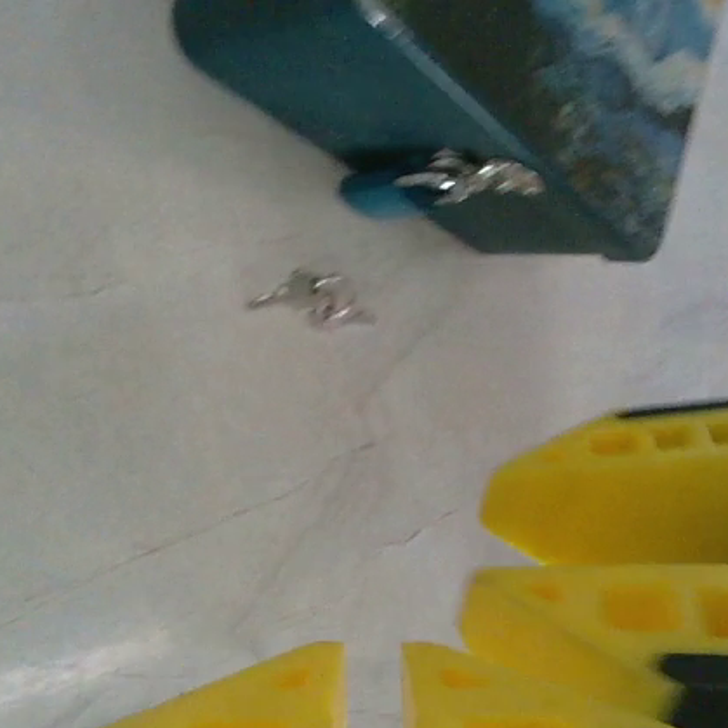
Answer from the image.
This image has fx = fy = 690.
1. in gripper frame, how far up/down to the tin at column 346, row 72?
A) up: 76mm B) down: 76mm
A
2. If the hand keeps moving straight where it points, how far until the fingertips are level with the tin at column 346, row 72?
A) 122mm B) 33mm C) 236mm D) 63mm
A
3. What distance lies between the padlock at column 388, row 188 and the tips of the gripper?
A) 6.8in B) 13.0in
A
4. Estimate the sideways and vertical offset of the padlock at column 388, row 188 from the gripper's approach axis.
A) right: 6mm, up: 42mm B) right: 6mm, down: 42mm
A
